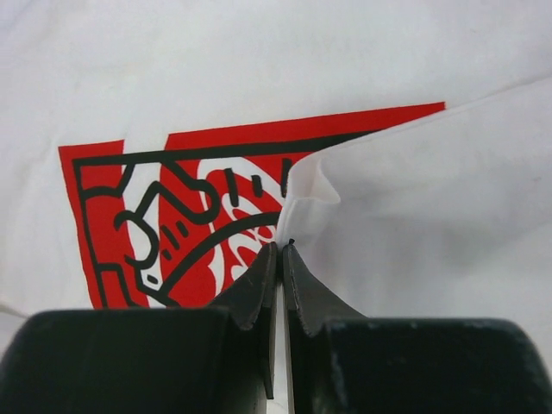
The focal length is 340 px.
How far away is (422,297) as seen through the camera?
0.168 meters

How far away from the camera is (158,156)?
211 mm

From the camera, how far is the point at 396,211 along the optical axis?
16.1cm

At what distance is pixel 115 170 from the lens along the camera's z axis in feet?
0.745

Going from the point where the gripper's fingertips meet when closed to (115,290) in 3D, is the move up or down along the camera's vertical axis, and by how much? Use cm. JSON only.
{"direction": "down", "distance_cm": 4.1}

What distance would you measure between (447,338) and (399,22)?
0.152 meters

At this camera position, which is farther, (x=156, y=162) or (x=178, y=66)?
(x=156, y=162)

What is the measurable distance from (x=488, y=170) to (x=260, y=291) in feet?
0.373

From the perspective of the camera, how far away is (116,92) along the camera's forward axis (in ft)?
0.698

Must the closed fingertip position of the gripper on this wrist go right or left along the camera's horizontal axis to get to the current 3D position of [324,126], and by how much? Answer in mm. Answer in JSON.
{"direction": "right", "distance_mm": 22}

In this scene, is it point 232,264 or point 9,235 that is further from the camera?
point 9,235

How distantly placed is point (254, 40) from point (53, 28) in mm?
151

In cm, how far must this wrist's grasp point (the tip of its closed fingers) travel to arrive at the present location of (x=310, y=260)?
3.1

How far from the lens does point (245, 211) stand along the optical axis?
196mm

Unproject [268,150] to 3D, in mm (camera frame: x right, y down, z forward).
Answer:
(-8, -33, 182)

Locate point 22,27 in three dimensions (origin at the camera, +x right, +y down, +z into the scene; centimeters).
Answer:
(-18.0, -12.8, 23.3)

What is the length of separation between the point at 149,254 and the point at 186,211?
0.158 feet

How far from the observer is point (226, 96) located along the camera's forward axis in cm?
18.4

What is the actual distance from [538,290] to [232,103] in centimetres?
17.3

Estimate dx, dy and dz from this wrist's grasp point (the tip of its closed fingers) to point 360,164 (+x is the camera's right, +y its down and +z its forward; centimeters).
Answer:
(3.7, -4.0, 0.7)

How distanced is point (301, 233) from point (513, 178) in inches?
3.71

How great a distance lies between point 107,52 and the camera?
20.9 centimetres

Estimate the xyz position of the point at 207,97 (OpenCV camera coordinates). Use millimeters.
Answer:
(-42, -64, 188)

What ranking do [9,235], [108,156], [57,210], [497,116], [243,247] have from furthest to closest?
[9,235], [57,210], [108,156], [243,247], [497,116]

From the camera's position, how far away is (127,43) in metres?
0.202

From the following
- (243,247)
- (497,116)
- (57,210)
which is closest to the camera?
(497,116)

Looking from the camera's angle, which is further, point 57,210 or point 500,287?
point 57,210
